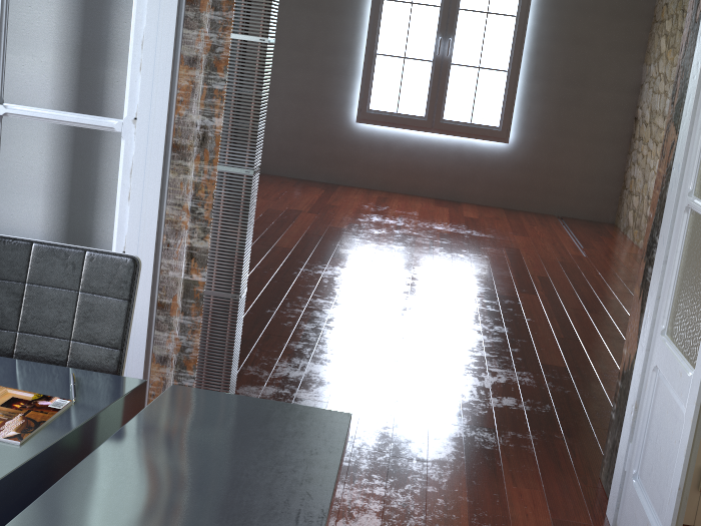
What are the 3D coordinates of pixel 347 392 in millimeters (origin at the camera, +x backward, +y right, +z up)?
(-3964, -11, -566)

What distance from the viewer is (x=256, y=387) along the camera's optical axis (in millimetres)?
3888

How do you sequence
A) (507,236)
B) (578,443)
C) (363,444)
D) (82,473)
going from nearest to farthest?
(82,473) < (363,444) < (578,443) < (507,236)

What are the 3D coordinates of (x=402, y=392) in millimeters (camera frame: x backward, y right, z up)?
(-4042, 232, -577)

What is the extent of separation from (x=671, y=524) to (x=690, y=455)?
0.20 meters

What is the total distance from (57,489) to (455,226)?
6.48 meters

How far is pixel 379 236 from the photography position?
280 inches

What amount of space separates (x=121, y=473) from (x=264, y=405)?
1.49 ft

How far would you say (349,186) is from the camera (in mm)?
9293

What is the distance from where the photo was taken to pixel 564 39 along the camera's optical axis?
878cm

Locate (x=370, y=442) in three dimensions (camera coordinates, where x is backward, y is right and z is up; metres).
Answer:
(-3.51, 0.08, -0.69)

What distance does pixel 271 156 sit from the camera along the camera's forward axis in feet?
30.7

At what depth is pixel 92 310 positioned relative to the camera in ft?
7.37

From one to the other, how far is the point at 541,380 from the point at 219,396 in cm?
263

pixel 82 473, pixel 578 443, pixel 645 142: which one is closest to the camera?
pixel 82 473

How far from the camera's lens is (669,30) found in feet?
26.2

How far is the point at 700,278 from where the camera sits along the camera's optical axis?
257 centimetres

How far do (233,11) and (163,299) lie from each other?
93cm

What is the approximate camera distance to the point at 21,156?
3.15 metres

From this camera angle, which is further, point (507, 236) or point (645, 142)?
point (645, 142)

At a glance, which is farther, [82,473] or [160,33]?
[160,33]

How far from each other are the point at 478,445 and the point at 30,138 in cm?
207

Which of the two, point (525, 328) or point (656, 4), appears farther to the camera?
point (656, 4)
